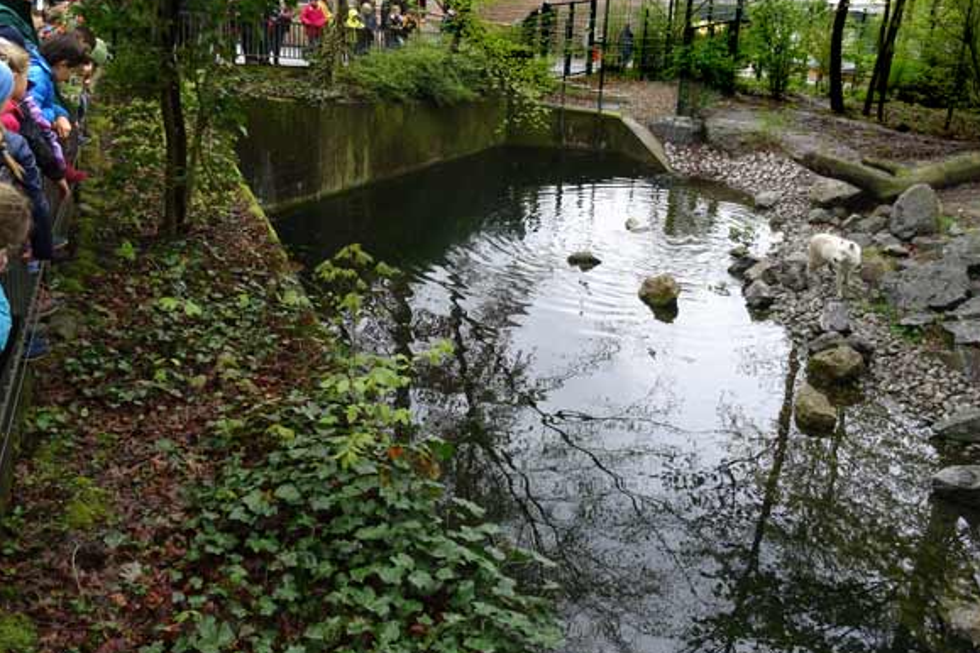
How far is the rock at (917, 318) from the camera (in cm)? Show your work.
Endpoints: (898, 319), (937, 319)
True size ≈ 34.2 cm
Size in pixels = 937 - 898 = 39 px
Focal length ≈ 960 px
Depth = focal length × true size / size in pixels = 960 × 34.2 / 39 = 841.8 cm
